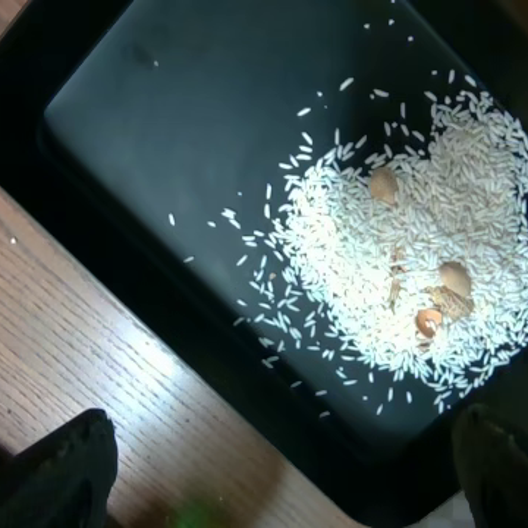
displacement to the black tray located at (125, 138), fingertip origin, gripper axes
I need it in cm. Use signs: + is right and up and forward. [-7.4, 2.6, 16.1]
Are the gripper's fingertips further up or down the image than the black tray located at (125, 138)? down
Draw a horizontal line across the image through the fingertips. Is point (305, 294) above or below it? above
